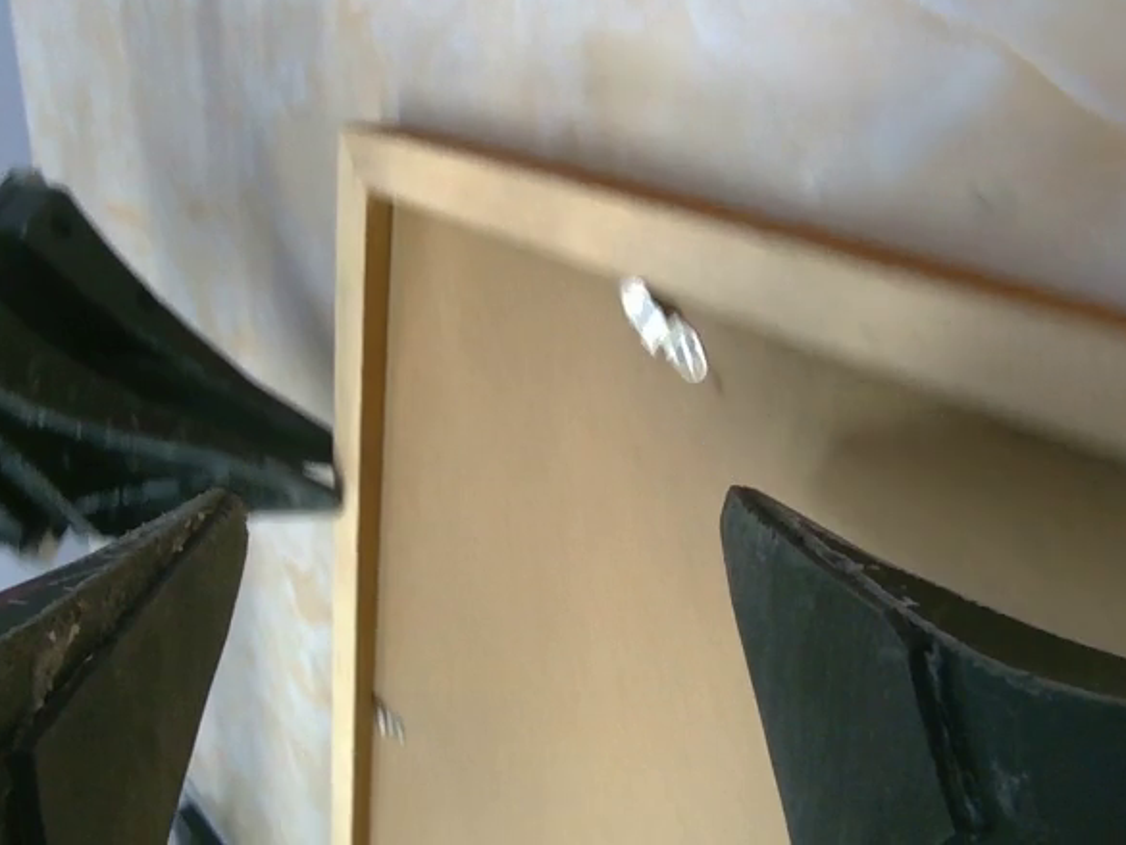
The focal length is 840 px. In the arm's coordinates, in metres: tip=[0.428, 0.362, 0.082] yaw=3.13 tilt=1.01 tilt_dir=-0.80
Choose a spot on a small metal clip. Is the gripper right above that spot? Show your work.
Small metal clip: pixel (665, 333)
Spot straight below the gripper: (661, 448)
Gap right in the image ≈ 0.000 m
Gap up in the image ≈ 0.025 m
Image right, in the arm's axes = (cos(yaw), sin(yaw)) = (cos(3.13), sin(3.13)) = (-1.000, 0.012)
Image up, in the arm's axes = (-sin(yaw), cos(yaw)) = (-0.012, -1.000)
Move = gap right × image right + gap up × image up = 0.000 × (-1.000, 0.012) + 0.025 × (-0.012, -1.000) = (0.000, -0.025) m
Goal = tip + move = (0.428, 0.362) + (0.000, -0.025) = (0.428, 0.337) m
Distance to move = √(0.000² + (-0.025)²) = 0.025 m
Lined up (within 0.02 m)? 0.025 ≥ 0.02, so no
